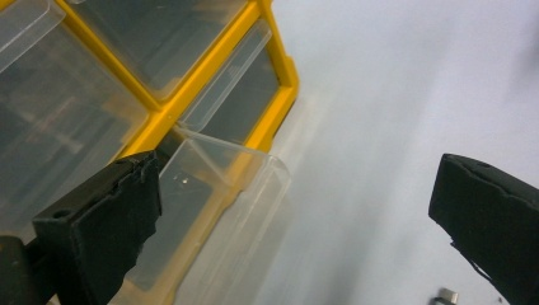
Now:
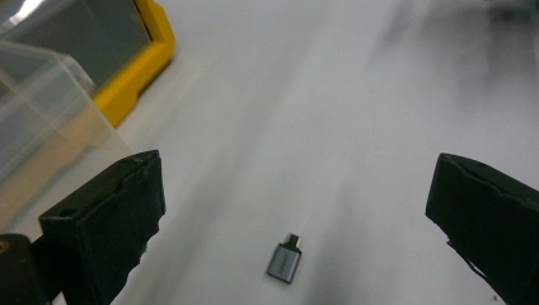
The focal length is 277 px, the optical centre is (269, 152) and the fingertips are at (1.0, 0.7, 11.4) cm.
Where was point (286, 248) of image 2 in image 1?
[442, 302]
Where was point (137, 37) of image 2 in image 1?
[271, 84]
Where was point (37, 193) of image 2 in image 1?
[209, 232]
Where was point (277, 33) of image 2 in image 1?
[396, 63]
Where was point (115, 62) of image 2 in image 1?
[257, 111]
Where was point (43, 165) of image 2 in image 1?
[213, 208]
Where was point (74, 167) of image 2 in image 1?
[229, 208]
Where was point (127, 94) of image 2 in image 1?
[268, 137]
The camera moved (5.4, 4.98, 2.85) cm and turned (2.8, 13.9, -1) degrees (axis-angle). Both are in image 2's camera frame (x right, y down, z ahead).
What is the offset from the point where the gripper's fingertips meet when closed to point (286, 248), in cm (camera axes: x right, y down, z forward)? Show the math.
Same point in image 1: (442, 302)
Lens distortion: small
Without the rotation = (442, 302) rotated by (-2.8, -13.9, 1) degrees = (360, 305)
Parallax in x = 360 - 286 = 74 px
Pixels from centre = 360 - 269 = 91 px
Depth = (focal length · move right - pixels from centre · move ahead) / parallax = (277 · 5.4 - 91 · 2.85) / 74 = (1495.8 - 259.35) / 74 = 1236.45 / 74 = 16.7 cm
Right of the camera = (x - centre x) · depth / focal length = (286 - 269) · 16.7 / 277 = 1.0 cm
Down from the camera = (y - centre y) · depth / focal length = (248 - 152) · 16.7 / 277 = 5.8 cm
From the fingertips = (right, down, depth) - fingertips = (1.0, 5.8, 16.7) - (1.0, 0.7, 11.4) = (0.0, 5.1, 5.3) cm
Is that point where the fingertips would close? no
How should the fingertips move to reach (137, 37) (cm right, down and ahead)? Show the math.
Same point in image 1: (271, 84)
Lens distortion: small
Without the rotation = (271, 84) rotated by (-2.8, -13.9, 1) degrees = (204, 96)
Parallax in x = 204 - 137 = 67 px
Pixels from centre = 204 - 269 = -65 px
Depth = (focal length · move right - pixels from centre · move ahead) / parallax = (277 · 5.4 - (-65) · 2.85) / 67 = (1495.8 - (-185.25)) / 67 = 1681.05 / 67 = 25.1 cm
Right of the camera ≈ -12.0 cm
Down from the camera ≈ -10.6 cm
From the fingertips = (right, down, depth) - fingertips = (-12.0, -10.6, 25.1) - (1.0, 0.7, 11.4) = (-13.0, -11.3, 13.7) cm
Is that point where the fingertips would close? no
